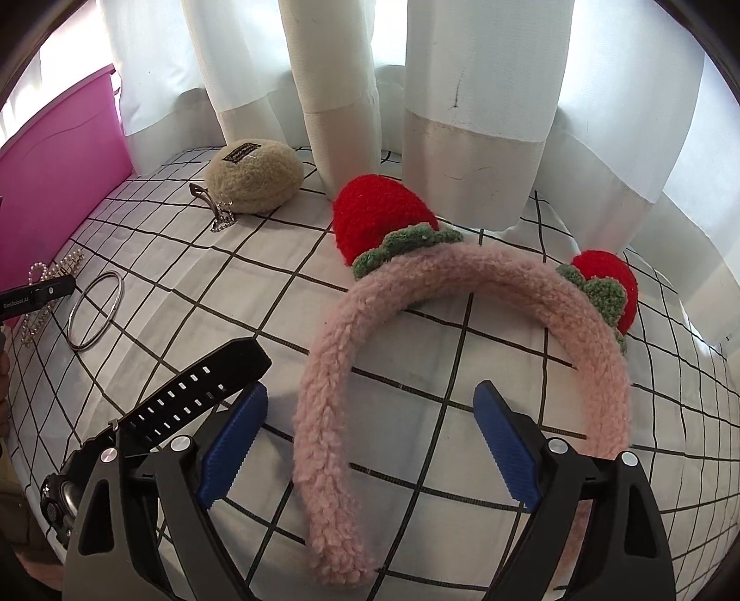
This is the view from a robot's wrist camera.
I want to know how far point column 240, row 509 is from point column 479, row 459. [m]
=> 0.101 m
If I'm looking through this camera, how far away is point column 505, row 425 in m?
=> 0.082 m
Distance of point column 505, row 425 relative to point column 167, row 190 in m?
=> 0.337 m
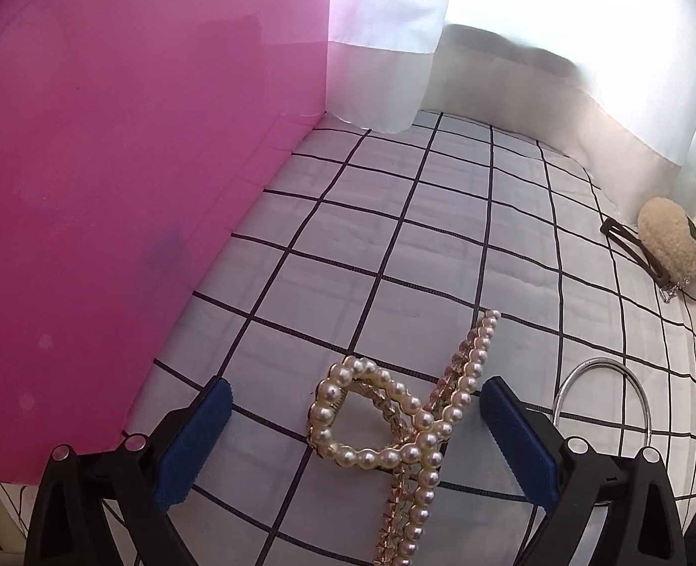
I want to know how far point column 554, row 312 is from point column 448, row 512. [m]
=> 0.105 m
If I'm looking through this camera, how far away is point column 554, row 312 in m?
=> 0.126 m
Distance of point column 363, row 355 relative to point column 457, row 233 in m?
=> 0.083 m
